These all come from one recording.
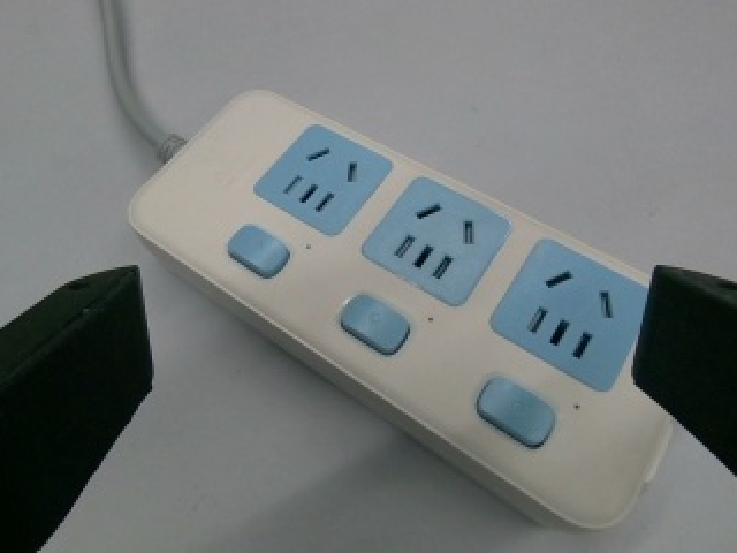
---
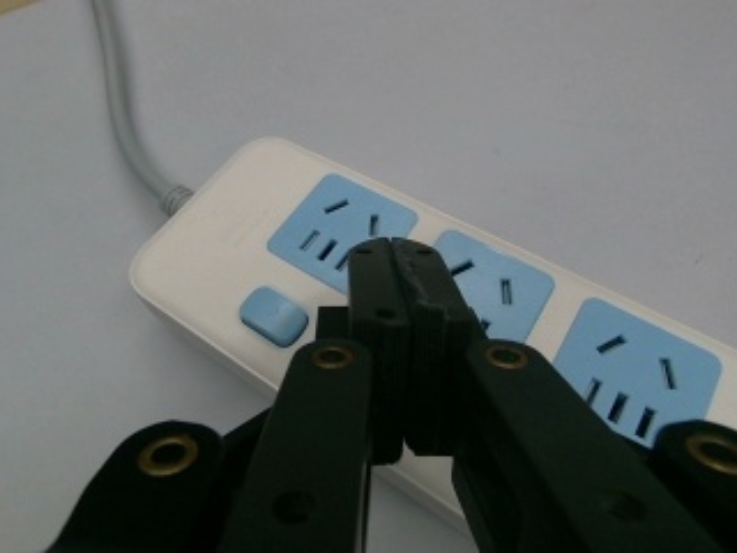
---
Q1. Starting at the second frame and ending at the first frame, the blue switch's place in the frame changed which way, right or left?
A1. Right.

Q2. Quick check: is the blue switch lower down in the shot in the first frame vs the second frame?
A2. Yes.

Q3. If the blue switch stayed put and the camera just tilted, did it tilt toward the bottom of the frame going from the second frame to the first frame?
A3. No.

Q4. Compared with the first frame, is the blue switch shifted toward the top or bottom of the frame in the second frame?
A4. Top.

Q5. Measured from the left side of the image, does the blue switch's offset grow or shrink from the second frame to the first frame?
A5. Grow.

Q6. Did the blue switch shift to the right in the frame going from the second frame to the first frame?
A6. Yes.

